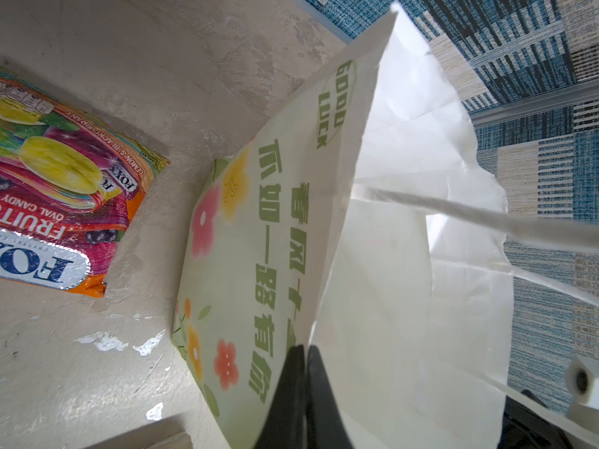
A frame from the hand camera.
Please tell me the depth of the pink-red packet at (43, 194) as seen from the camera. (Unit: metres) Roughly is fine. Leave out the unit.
0.20
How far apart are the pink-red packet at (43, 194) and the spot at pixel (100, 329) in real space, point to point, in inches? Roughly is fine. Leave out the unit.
5
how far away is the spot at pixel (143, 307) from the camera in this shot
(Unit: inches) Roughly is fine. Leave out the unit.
11
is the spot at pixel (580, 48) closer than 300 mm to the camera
Nope.
